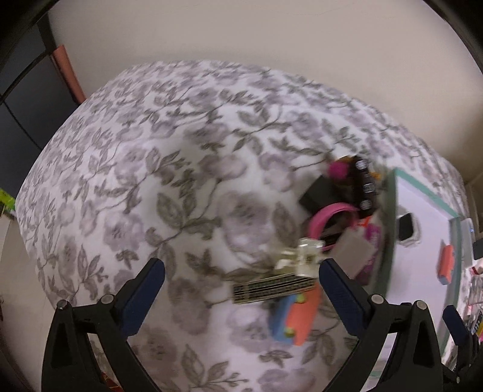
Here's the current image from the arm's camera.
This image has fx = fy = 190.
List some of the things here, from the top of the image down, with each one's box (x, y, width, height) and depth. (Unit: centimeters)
pink pom pom: [328, 161, 21, 20]; 20.9 cm
pink tape roll: [307, 202, 52, 49]; 18.1 cm
purple packet: [355, 223, 27, 63]; 19.4 cm
clear plastic object: [275, 238, 50, 40]; 15.4 cm
orange and blue eraser: [269, 284, 52, 62]; 15.1 cm

